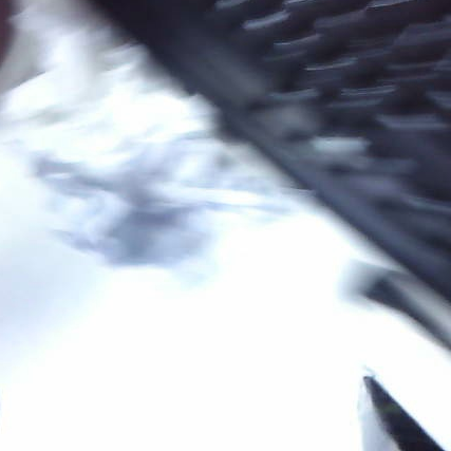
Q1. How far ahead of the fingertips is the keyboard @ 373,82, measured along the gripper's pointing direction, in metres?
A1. 0.129 metres

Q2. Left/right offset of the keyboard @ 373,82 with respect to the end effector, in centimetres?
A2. 6.8 centimetres to the right

